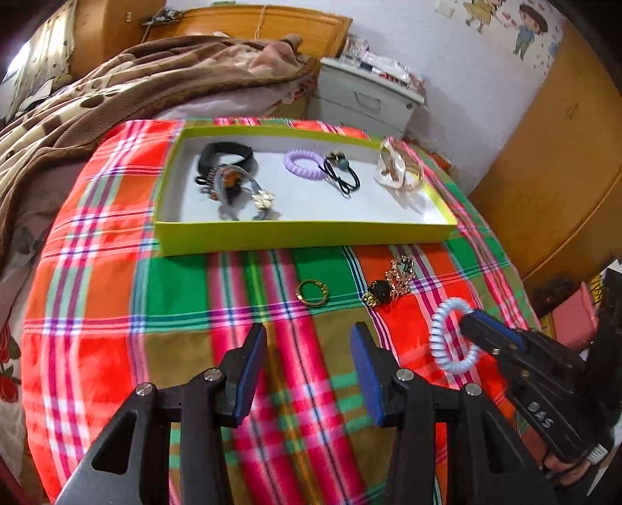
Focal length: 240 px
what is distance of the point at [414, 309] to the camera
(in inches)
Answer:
7.1 in.
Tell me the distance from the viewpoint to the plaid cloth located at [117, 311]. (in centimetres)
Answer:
11.6 cm.
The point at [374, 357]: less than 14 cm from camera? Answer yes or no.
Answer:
Yes.
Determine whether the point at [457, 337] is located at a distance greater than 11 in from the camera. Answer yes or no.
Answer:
No.
